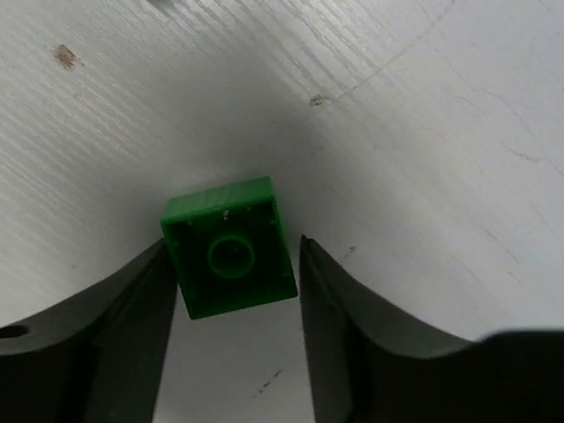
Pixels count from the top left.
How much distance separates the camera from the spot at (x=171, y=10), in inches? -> It's 5.0 in away.
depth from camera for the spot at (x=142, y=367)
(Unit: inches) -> Close to 4.2 in.
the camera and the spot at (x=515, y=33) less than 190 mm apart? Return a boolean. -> True
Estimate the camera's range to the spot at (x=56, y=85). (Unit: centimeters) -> 13.1 cm.
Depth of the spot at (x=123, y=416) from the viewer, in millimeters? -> 92 mm or so.
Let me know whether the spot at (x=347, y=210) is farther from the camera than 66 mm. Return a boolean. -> True
